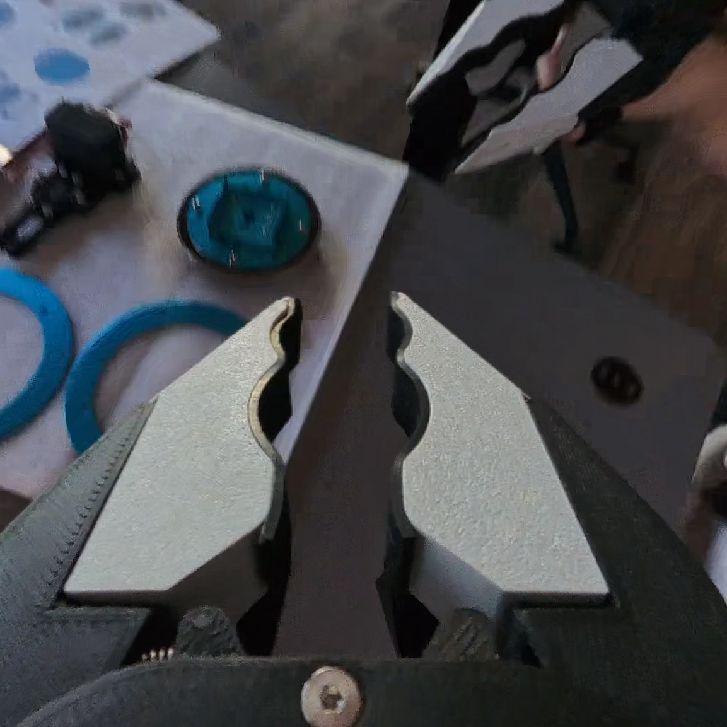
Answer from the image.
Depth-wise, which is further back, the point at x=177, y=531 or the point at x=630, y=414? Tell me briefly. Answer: Looks like the point at x=630, y=414.
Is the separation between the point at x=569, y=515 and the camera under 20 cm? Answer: Yes
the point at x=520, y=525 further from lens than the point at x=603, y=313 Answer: No
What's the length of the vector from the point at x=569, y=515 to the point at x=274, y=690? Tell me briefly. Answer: About 5 cm apart.
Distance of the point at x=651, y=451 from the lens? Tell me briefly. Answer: 33 cm or so.
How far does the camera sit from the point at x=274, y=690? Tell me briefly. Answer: 5 cm from the camera.
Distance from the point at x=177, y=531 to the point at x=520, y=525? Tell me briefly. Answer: 5 cm or so.
